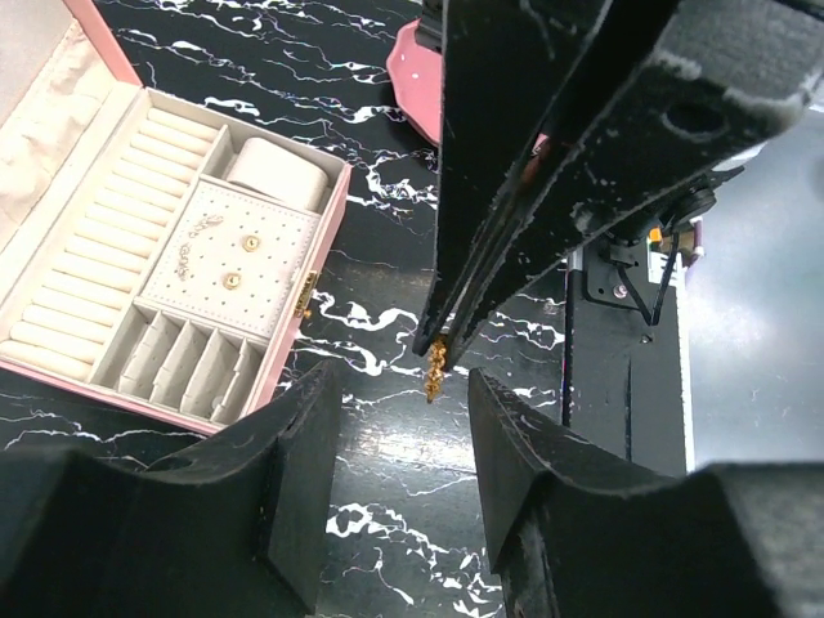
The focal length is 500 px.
Suppose you trimmed away the left half of the picture. Would most of the gold stud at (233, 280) remain? no
When packing items in order from the camera's right side to its left side, would the gripper be packed before the gold stud? yes
